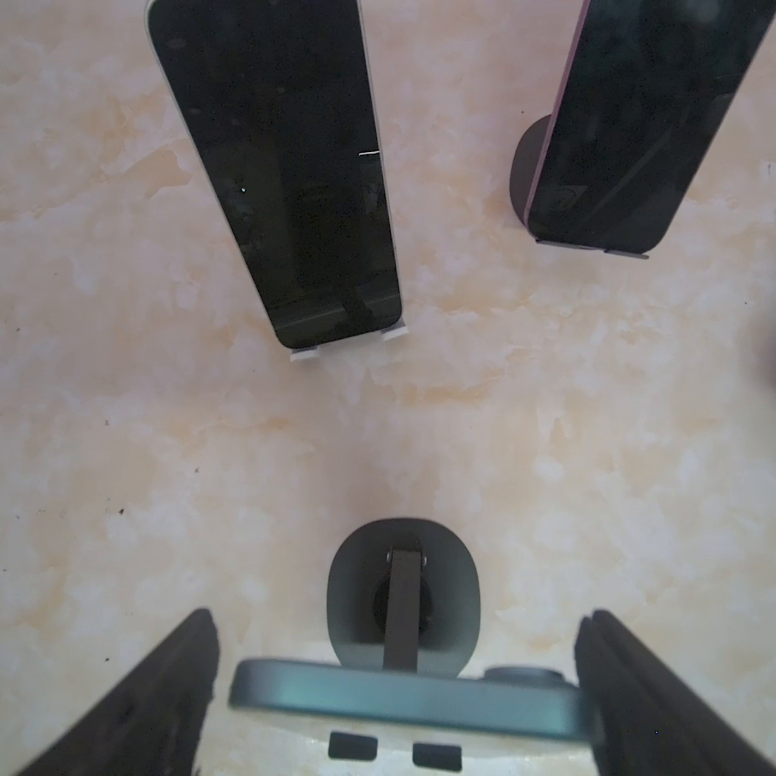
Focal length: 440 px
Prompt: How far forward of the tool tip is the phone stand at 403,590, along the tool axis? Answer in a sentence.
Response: Depth-wise, along the approach, the phone stand at 403,590 lies in front of the fingers by 0.088m.

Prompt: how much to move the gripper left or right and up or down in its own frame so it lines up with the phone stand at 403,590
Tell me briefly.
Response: Shift 0.006m right and 0.091m down.

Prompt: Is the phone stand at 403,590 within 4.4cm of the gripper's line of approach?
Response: No

